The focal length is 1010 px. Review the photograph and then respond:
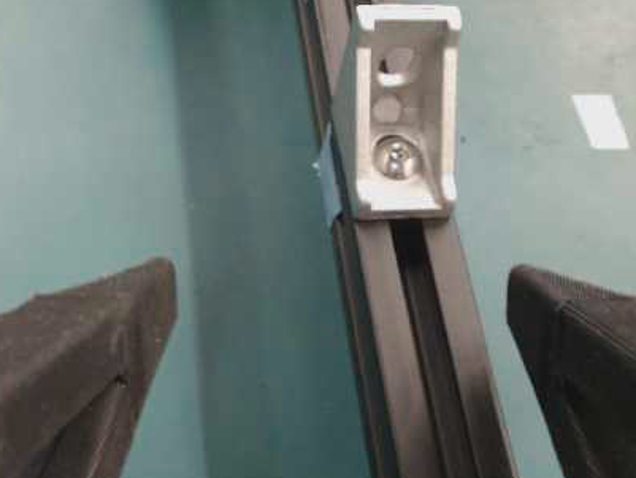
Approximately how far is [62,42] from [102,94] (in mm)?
19

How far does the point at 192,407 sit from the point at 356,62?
0.07 meters

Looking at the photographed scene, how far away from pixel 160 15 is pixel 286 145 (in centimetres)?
5.0

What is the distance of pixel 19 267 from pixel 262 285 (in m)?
0.05

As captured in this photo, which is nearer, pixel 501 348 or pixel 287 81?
pixel 501 348

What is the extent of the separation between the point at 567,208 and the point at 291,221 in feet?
0.22

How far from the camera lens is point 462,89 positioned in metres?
0.26

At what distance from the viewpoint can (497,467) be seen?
15.9 cm

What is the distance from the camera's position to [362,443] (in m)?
0.20

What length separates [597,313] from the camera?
0.431ft

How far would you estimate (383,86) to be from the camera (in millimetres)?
188

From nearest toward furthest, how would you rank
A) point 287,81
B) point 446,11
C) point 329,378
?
point 446,11 < point 329,378 < point 287,81

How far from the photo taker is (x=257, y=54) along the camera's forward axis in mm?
251

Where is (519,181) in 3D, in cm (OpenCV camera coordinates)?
(4.8, -1.4, 24.2)

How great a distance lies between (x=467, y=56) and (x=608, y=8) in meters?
0.05

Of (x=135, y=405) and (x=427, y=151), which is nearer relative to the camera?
(x=135, y=405)

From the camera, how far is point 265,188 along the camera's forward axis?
22.9 cm

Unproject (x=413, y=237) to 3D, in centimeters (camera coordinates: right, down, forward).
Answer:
(1.8, 0.0, 18.6)

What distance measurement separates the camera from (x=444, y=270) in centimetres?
18.0

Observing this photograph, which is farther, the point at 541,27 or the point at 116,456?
the point at 541,27

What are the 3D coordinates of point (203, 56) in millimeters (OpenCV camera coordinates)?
(-28, -45, 248)

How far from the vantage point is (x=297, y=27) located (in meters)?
0.23

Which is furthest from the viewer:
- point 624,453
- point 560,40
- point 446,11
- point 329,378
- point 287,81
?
point 560,40
